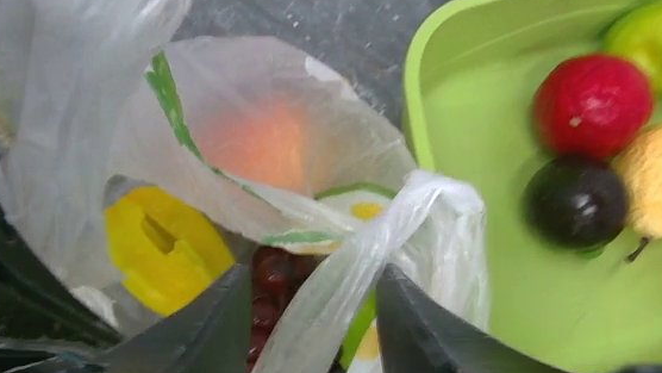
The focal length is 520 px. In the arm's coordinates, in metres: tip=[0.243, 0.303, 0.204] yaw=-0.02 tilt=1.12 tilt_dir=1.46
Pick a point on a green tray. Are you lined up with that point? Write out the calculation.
Green tray: at (482, 154)
Going straight down, the gripper lands at: (264, 306)
Offset right in the image ≈ 0.157 m
Offset up in the image ≈ 0.110 m
Image right, in the arm's axes = (cos(yaw), sin(yaw)) = (cos(-0.02), sin(-0.02)) = (1.000, -0.020)
Image up, in the arm's axes = (-sin(yaw), cos(yaw)) = (0.020, 1.000)
Move = offset right × image right + offset up × image up = 0.157 × (1.000, -0.020) + 0.110 × (0.020, 1.000) = (0.159, 0.107) m
Goal = tip + move = (0.243, 0.303) + (0.159, 0.107) = (0.402, 0.410) m
Distance to move = √(0.159² + 0.107²) = 0.192 m
Lined up (within 0.02 m)? 0.192 ≥ 0.02, so no
